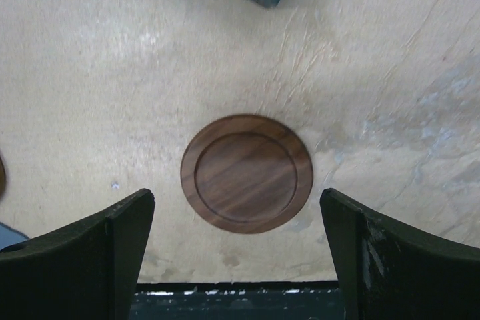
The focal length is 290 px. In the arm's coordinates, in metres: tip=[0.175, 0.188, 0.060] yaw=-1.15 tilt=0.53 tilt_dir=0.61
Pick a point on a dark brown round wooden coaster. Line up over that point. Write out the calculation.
Dark brown round wooden coaster: pixel (247, 168)
Going straight down, the gripper lands at: (245, 161)
Error right in the image ≈ 0.001 m
Error up in the image ≈ -0.005 m
Image right, in the arm's axes = (cos(yaw), sin(yaw)) = (cos(-1.15), sin(-1.15)) = (0.408, -0.913)
Image up, in the arm's axes = (-sin(yaw), cos(yaw)) = (0.913, 0.408)
Move = error right × image right + error up × image up = 0.001 × (0.408, -0.913) + (-0.005) × (0.913, 0.408) = (-0.004, -0.003) m
New position = tip + move = (0.175, 0.188) + (-0.004, -0.003) = (0.171, 0.185) m
Distance to move = √((-0.004)² + (-0.003)²) = 0.005 m
Lined up before moving (within 0.02 m)? 0.005 < 0.02, so yes
